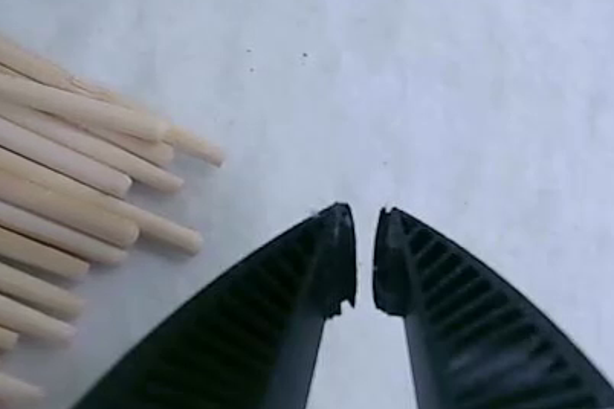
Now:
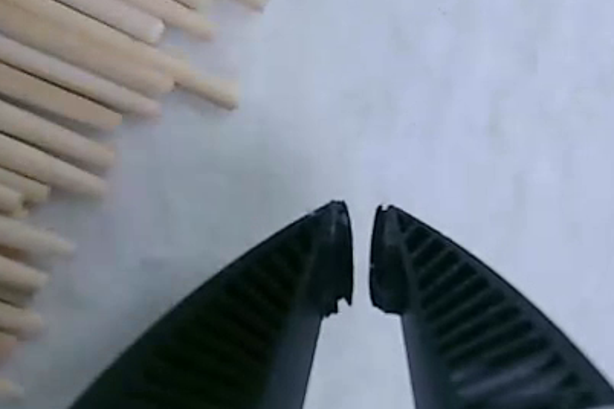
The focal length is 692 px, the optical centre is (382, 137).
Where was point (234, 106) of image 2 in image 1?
[195, 251]
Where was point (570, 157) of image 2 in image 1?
hidden
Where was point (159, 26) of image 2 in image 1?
[127, 181]
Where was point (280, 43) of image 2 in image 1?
[236, 191]
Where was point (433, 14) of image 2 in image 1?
[373, 160]
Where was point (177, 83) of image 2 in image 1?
[142, 232]
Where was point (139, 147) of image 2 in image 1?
[104, 293]
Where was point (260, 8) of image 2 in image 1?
[219, 163]
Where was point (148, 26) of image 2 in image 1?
[117, 181]
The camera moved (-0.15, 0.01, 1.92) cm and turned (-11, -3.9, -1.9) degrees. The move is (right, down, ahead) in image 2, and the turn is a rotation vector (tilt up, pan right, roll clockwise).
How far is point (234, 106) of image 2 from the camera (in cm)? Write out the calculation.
Match in image 1: (195, 251)
Lens distortion: small
With the camera's turn undone = (195, 251) rotated by (11, 3.9, 1.9) degrees = (245, 111)
Parallax in x = 245 - 234 = 11 px
Pixels from centre = 245 - 382 = -137 px
Depth = (focal length · move right - pixels from centre · move ahead) / parallax = (692 · (-0.15) - (-137) · 1.92) / 11 = (-103.8 - (-263.04)) / 11 = 159.24 / 11 = 14.5 cm
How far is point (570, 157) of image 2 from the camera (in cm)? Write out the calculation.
Match in image 1: hidden, so can't triangulate
Estimated depth ≈ 16.9 cm
